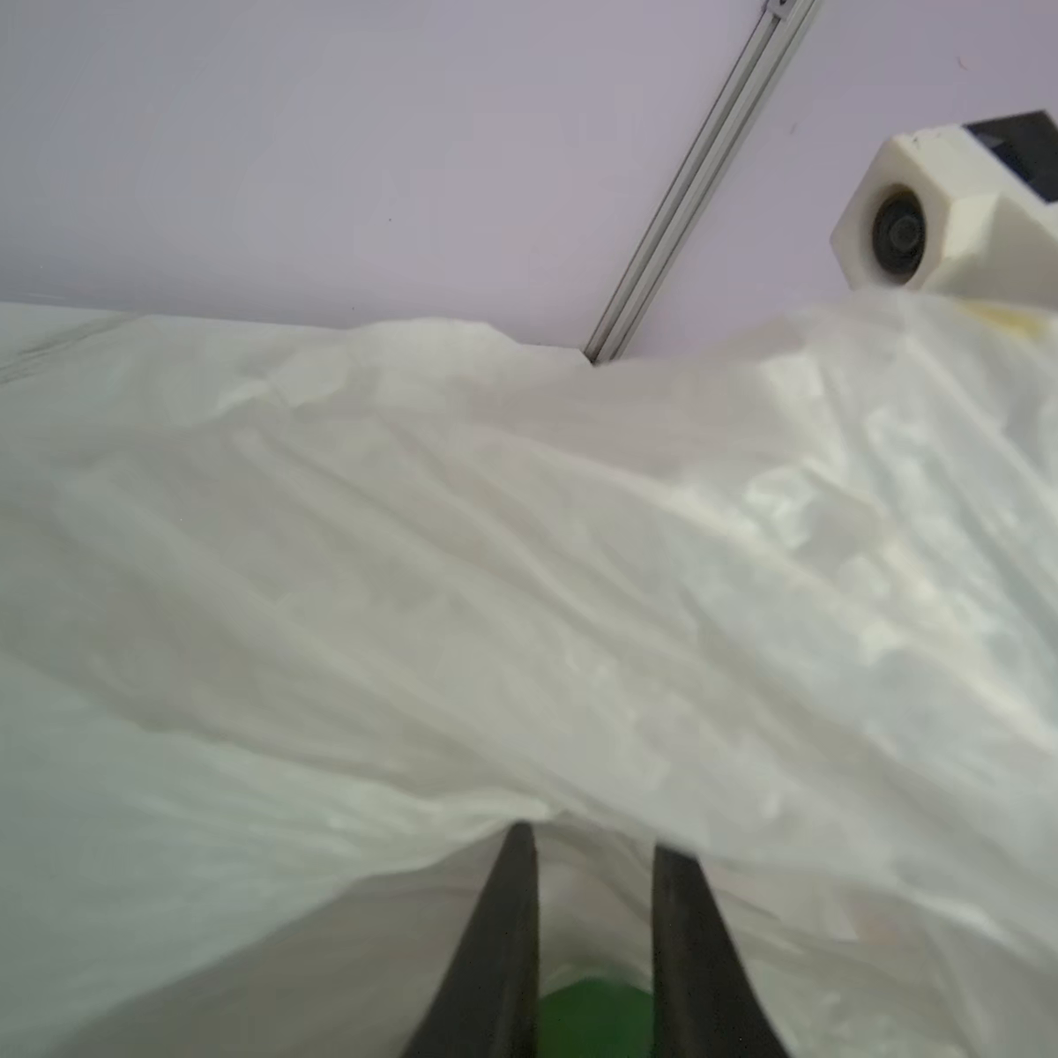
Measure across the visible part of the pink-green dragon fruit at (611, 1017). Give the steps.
True size: about 1.1 cm
Edges: (539, 1017), (652, 1017)
Size in the image = 652 - 539 = 113 px
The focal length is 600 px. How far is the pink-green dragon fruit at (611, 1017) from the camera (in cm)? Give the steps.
Depth = focal length * true size / size in the image = 600 * 1.1 / 113 = 5.8 cm
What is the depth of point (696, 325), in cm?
65.4
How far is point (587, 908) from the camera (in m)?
0.073
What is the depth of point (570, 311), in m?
0.671
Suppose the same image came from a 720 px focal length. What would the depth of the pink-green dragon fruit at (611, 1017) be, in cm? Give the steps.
Depth = focal length * true size / size in the image = 720 * 1.1 / 113 = 7.0 cm
